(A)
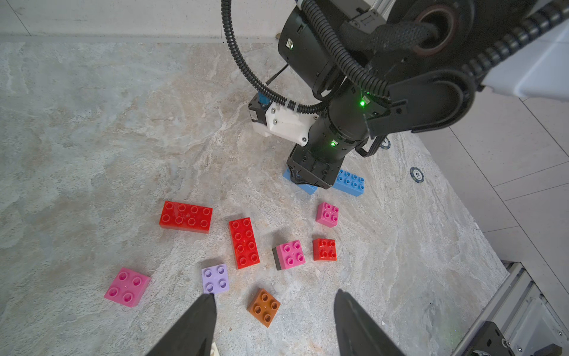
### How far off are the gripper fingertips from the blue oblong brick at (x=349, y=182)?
0.315 metres.

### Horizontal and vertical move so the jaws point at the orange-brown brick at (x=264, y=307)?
Left 0.015 metres, then down 0.157 metres.

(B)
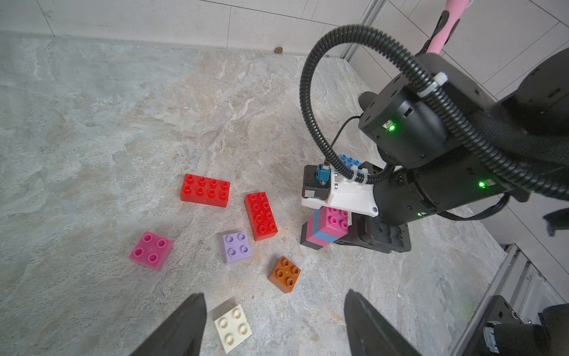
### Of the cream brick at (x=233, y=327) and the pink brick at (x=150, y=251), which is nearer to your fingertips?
The cream brick.

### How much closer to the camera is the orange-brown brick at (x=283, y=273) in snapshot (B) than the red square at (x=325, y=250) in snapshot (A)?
0.063 metres.

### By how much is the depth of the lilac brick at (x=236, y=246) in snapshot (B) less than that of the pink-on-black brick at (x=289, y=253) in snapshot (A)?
0.040 metres.

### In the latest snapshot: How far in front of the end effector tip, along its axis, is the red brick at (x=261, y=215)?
0.172 metres.

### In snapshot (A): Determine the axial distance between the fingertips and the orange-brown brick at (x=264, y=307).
0.100 metres.

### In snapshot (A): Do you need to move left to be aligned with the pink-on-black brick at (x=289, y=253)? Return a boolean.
False

